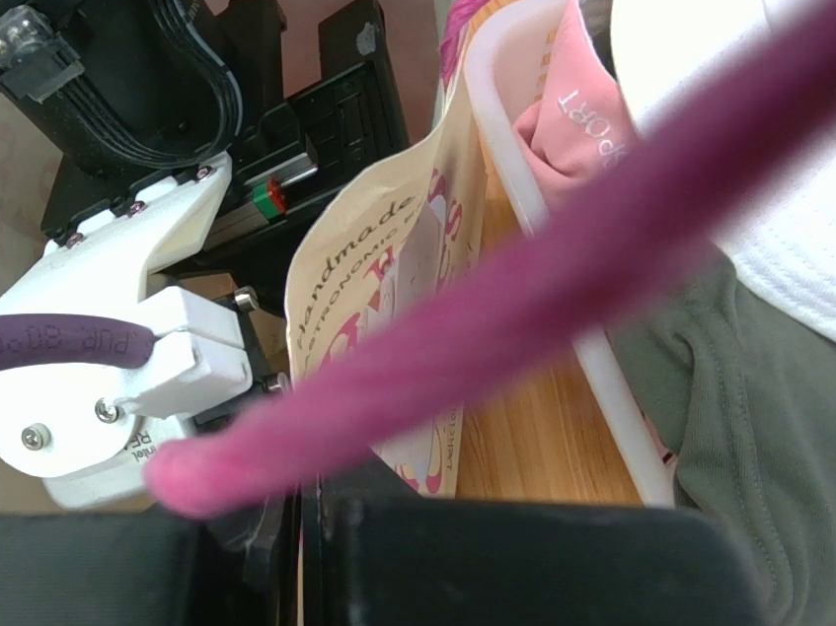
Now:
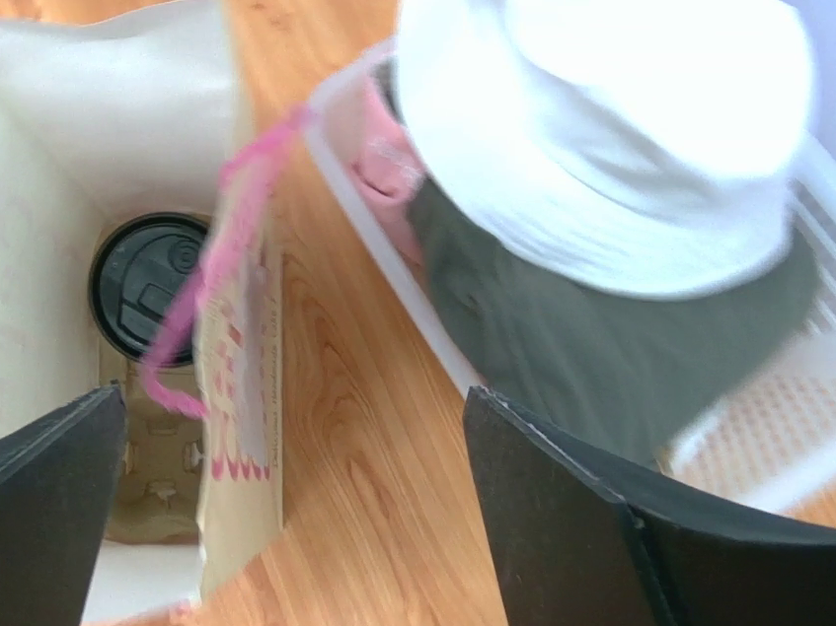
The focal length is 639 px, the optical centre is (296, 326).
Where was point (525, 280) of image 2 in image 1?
[762, 327]
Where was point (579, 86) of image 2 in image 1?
out of view
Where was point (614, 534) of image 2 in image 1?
on the gripper
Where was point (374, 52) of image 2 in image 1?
out of view
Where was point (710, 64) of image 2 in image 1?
out of view
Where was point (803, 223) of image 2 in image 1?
out of view
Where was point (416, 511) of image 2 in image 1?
hidden
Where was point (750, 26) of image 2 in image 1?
out of view
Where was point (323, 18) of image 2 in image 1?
out of view
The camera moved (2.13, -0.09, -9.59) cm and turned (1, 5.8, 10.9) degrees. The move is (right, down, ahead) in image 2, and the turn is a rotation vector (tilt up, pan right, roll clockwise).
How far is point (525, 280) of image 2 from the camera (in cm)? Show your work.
Match in image 1: (762, 327)
Lens distortion: small
Corrected for the turn = (762, 327) rotated by (-1, -5.8, -10.9) degrees = (663, 261)
Shift in x = 663 - 525 = 138 px
Pixels from centre = 663 - 296 = 367 px
Depth = (focal length * move right - pixels from centre * move ahead) / shift = (639 * 2.13 - 367 * (-9.59)) / 138 = (1361.07 - (-3519.53)) / 138 = 4880.6 / 138 = 35.4 cm
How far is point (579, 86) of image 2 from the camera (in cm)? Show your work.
Match in image 1: out of view, so can't triangulate
Depth by eye ~ 29.1 cm
